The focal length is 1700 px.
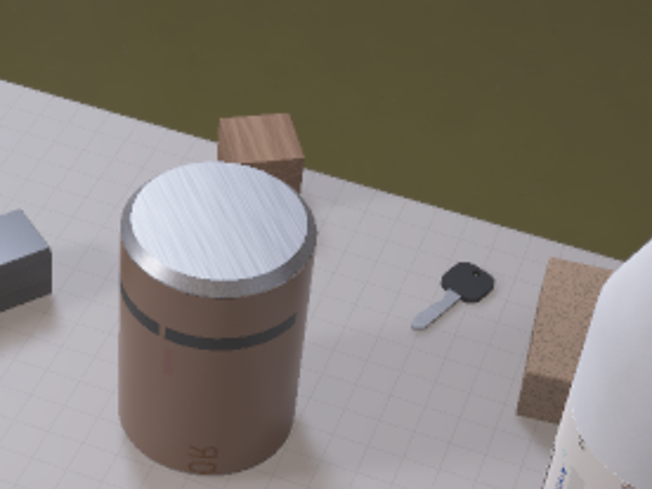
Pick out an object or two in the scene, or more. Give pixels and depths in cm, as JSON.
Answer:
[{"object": "key", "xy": [457, 289], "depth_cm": 77.5}]

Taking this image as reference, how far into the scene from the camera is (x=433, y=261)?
793 millimetres

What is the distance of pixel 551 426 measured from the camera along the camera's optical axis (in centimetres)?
72.3

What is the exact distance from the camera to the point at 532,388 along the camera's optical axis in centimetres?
71.3

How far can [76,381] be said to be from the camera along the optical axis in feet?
2.348

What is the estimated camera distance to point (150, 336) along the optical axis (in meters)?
0.636

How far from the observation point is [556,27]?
250.8 cm

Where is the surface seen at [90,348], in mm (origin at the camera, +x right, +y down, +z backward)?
(-102, 45, -731)

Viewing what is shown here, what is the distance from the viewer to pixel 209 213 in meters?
0.637

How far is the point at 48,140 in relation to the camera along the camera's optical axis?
83.1cm
